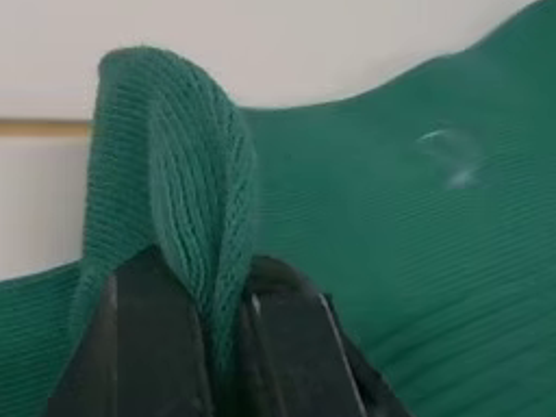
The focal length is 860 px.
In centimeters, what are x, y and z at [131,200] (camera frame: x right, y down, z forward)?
(-1.7, -0.1, 9.9)

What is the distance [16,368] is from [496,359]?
0.068 m

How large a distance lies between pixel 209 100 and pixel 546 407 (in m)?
0.064

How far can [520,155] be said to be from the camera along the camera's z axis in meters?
0.168

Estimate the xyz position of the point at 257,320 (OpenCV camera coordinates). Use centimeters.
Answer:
(-0.2, 1.0, 7.6)

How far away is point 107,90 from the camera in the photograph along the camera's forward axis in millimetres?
111

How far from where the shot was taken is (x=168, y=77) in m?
0.105

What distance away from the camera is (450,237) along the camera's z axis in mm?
143

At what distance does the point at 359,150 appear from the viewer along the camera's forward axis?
0.497 feet

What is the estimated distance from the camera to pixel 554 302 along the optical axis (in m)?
0.142

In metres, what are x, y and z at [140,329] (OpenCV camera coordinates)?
(-0.012, 0.010, 0.072)

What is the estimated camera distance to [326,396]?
2.76 inches

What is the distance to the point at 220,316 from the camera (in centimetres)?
8.0

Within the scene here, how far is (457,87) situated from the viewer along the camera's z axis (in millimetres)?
174
